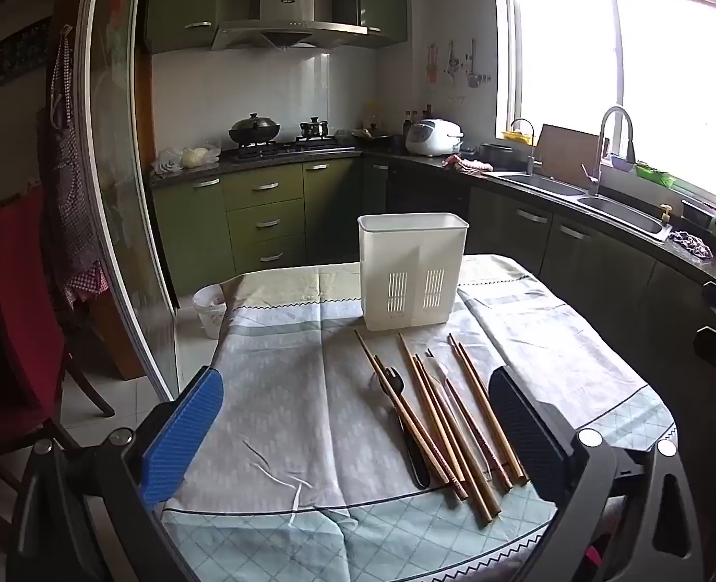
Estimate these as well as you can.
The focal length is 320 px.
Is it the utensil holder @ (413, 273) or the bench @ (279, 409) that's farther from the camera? The utensil holder
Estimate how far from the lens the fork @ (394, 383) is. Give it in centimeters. 36.4 cm
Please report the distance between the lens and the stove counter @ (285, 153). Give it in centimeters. 173.7 cm
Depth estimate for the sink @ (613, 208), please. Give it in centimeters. 99.4 cm
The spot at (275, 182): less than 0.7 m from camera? No
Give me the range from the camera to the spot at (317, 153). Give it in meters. 1.731 m
